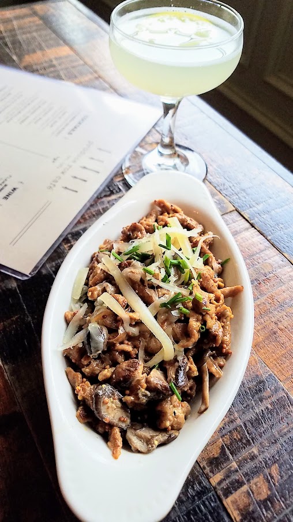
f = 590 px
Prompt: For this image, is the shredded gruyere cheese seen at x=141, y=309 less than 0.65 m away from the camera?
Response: Yes

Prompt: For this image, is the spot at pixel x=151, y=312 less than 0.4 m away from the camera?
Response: Yes

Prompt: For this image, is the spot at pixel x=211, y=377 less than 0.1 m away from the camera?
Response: No

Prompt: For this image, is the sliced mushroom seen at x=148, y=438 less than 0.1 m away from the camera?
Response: No

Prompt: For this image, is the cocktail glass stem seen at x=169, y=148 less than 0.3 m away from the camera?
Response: No

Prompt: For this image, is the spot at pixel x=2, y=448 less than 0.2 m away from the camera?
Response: No

